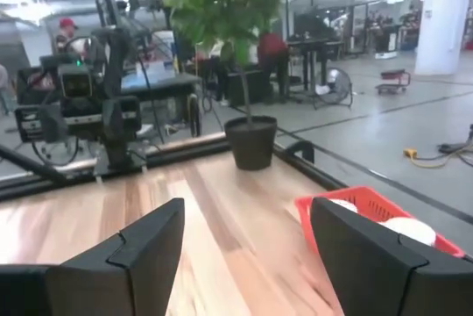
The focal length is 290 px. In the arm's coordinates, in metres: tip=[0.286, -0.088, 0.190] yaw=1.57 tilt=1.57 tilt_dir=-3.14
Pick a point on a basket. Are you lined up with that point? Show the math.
Basket: at (377, 209)
Where the gripper would land if it went straight down: below the image
Offset right in the image ≈ 0.190 m
Offset up in the image ≈ 0.246 m
Image right, in the arm's axes = (cos(yaw), sin(yaw)) = (cos(1.57), sin(1.57)) = (0.001, 1.000)
Image up, in the arm's axes = (-sin(yaw), cos(yaw)) = (-1.000, 0.001)
Move = offset right · image right + offset up · image up = 0.190 · (0.001, 1.000) + 0.246 · (-1.000, 0.001) = (-0.246, 0.190) m
Goal = tip + move = (0.286, -0.088) + (-0.246, 0.190) = (0.040, 0.102) m
Distance to move = √((-0.246)² + 0.190²) = 0.311 m
Lined up (within 0.02 m)? 0.311 ≥ 0.02, so no
